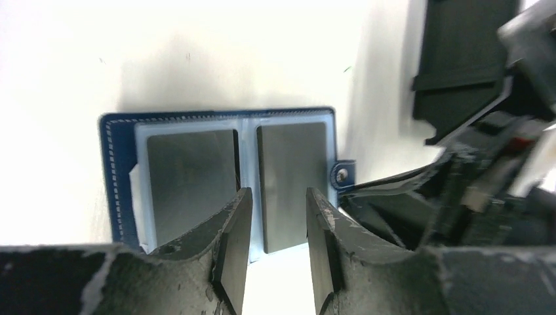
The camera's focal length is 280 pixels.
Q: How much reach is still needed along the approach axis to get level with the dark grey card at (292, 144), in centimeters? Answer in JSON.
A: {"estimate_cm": 5}
